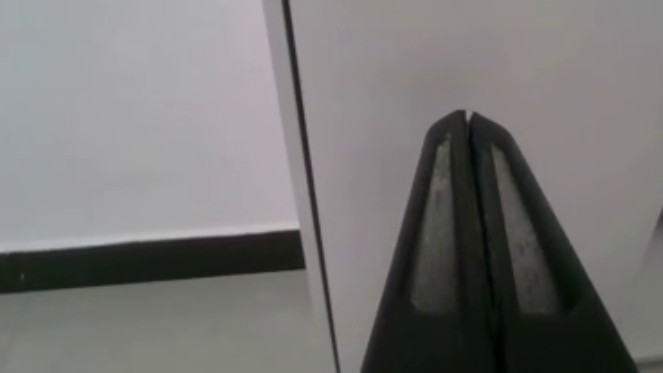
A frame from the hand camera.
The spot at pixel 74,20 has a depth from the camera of 56.0 centimeters.
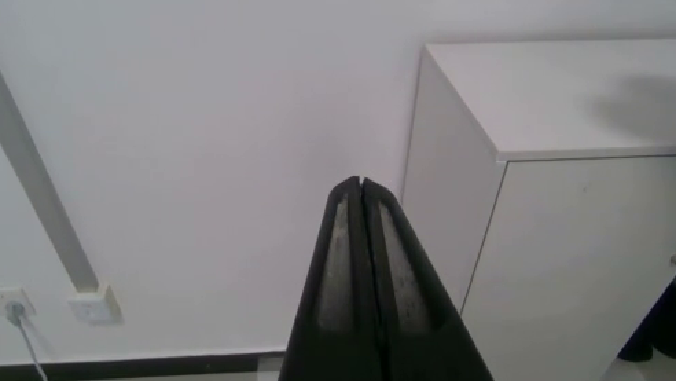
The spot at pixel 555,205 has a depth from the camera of 39.9 centimeters.
